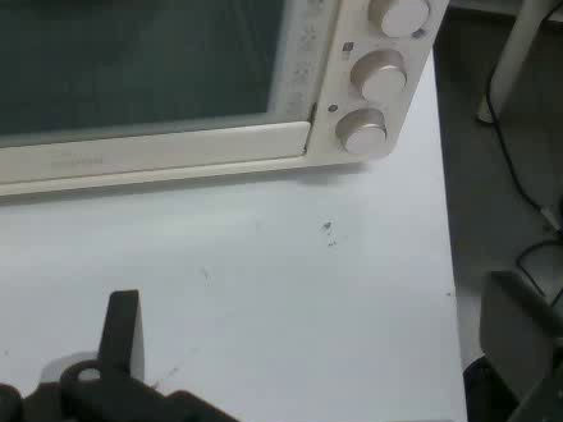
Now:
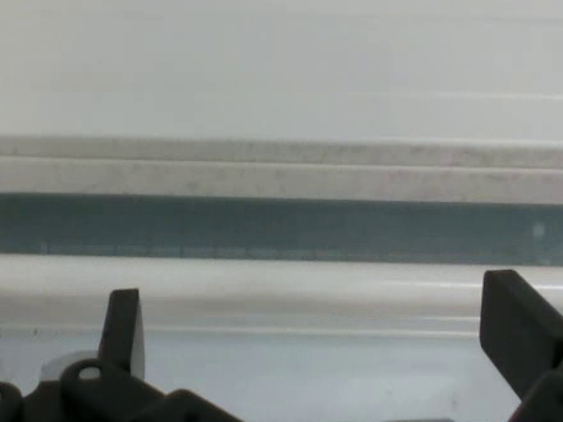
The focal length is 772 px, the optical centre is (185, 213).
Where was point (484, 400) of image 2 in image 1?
[281, 216]
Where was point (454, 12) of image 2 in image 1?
out of view
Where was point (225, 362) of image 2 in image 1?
[71, 218]
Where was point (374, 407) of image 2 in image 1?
[195, 231]
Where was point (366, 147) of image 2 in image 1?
out of view
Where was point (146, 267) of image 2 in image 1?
out of view
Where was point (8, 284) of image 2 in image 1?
out of view
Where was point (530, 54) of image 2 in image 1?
out of view
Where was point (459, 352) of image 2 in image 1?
[259, 187]
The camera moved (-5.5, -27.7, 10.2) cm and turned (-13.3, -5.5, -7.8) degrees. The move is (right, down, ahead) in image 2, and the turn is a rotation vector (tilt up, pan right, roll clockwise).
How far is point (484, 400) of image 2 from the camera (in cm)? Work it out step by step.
Match in image 1: (281, 216)
Lens distortion: small
Without the rotation = (281, 216) rotated by (13.3, 5.5, 7.8) degrees = (372, 52)
Parallax in y = 52 - 400 = -348 px
Pixels from centre = 52 - 213 = -161 px
Depth = (focal length * move down - pixels from centre * move ahead) / parallax = (772 * (-27.7) - (-161) * 10.2) / (-348) = (-21384.4 - (-1642.2)) / (-348) = -19742.2 / (-348) = 56.7 cm
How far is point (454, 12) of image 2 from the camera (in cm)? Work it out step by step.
Match in image 1: out of view, so can't triangulate
Depth by eye ~ 30.9 cm
